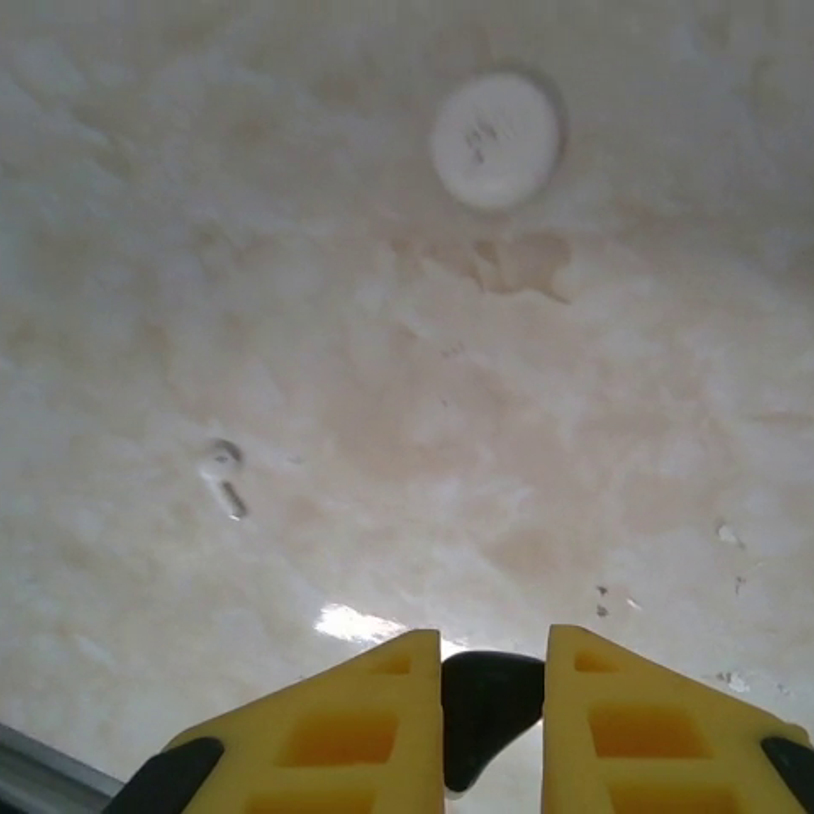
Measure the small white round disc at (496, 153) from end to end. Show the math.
Actual size ~ 5.0 cm
Opposite edges: (496, 73), (496, 209)
Size in pixels = 209 - 73 = 136 px
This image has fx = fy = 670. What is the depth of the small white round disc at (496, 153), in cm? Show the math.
Distance = focal length * actual size / size in pixels = 670 * 5.0 / 136 = 24.6 cm
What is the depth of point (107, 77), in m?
0.315
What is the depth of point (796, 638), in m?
0.238
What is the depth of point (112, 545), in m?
0.316
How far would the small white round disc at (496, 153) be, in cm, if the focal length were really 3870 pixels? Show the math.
Distance = focal length * actual size / size in pixels = 3870 * 5.0 / 136 = 142.3 cm
